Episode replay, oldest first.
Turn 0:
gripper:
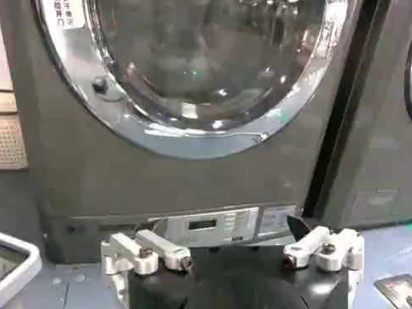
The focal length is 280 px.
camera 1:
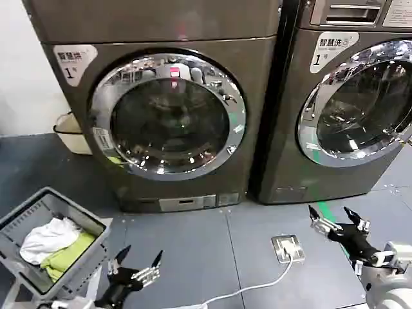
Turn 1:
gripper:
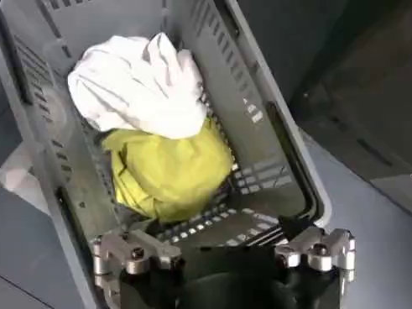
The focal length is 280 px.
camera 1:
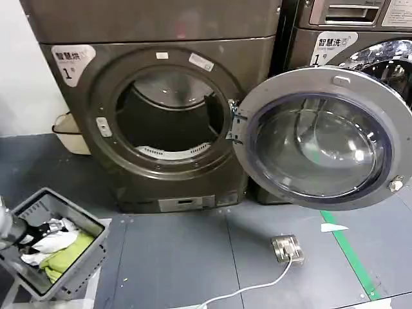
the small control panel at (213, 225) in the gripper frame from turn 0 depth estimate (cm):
69
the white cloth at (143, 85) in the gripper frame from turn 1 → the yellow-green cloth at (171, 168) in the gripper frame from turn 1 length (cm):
14
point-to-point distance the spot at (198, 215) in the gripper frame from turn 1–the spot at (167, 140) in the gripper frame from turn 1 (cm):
15
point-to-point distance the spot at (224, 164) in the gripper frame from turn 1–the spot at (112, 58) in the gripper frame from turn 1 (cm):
25
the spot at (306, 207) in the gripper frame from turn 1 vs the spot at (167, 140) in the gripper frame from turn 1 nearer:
spot at (306, 207) in the gripper frame from turn 1
